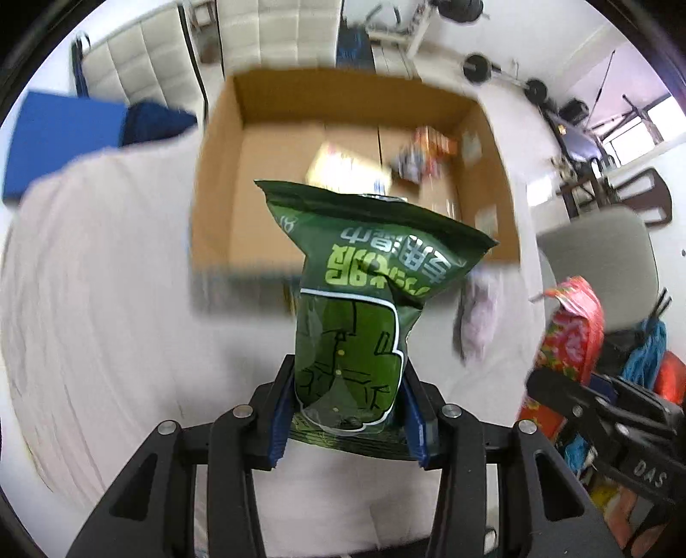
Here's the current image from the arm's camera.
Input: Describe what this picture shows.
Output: A black gripper holds a green snack bag above a cloth-covered table, with an open box containing a few packaged items behind it and a gym-like area in the background.
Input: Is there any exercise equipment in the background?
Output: Yes, there are barbells with black weights in the background.
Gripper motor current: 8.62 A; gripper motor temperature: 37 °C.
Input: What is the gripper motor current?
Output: The gripper motor current is 8.62 A.
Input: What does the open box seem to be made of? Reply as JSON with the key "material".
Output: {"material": "cardboard"}
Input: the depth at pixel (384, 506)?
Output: 32.3 centimetres
